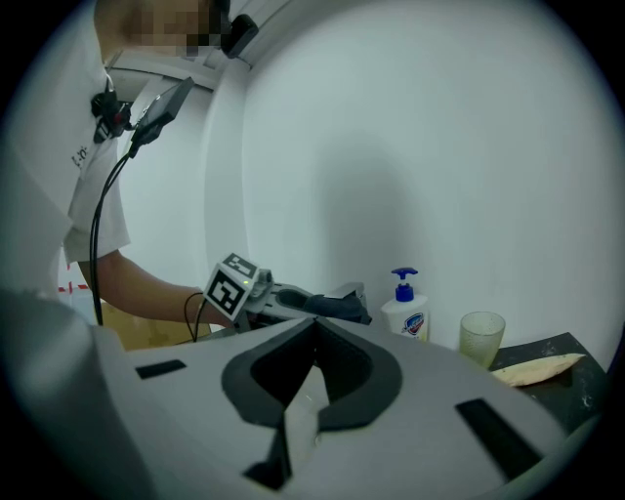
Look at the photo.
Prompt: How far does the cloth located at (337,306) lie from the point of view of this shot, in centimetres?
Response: 21.7 cm.

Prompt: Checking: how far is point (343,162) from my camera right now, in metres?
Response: 0.369 m.

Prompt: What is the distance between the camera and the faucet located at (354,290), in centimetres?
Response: 28.0 cm.

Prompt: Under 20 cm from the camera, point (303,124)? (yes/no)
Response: No.

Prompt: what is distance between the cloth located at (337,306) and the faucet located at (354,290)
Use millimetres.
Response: 76 mm.

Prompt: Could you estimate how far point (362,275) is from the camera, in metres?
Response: 0.361 m.

